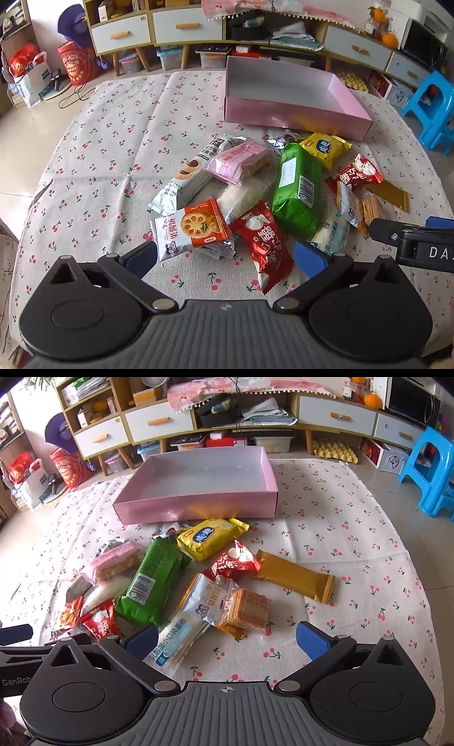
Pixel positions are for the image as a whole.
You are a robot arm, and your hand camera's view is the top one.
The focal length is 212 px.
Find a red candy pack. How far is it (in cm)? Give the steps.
Position in the image: (266, 244)
Edges: (250, 254), (283, 237)
Size in pixels = √((283 − 250)² + (254 − 237)²) = 37 px
Physical size ≈ 3.4 cm
Distance = focal length × physical size ÷ size in pixels = 212 × 3.4 ÷ 37 = 19.5 cm
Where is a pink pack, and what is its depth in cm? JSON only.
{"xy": [238, 162], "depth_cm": 21.7}
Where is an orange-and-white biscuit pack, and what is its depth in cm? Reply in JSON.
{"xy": [193, 230], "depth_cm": 18.6}
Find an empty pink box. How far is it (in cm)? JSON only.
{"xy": [298, 109], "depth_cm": 27.4}
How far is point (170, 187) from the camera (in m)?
0.227
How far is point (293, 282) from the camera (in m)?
0.195
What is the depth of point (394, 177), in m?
0.279
